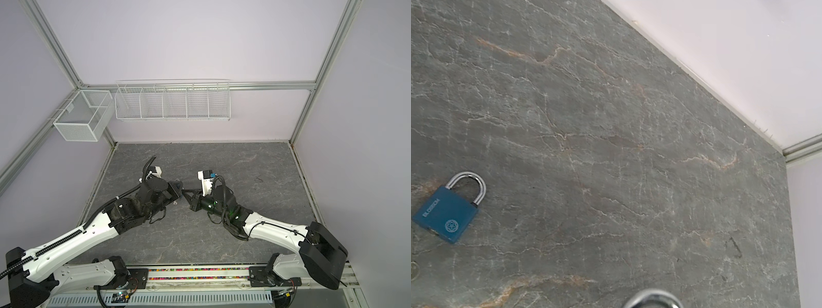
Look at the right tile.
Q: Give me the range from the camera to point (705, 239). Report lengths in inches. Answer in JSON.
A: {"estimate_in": 19.4}
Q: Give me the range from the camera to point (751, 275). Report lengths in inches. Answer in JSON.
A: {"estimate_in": 20.9}
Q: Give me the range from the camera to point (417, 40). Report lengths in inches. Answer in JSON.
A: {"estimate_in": 13.6}
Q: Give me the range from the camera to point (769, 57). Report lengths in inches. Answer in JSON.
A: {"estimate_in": 24.2}
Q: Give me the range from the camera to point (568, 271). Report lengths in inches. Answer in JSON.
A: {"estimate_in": 13.5}
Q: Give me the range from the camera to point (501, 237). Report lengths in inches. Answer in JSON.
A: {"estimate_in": 12.5}
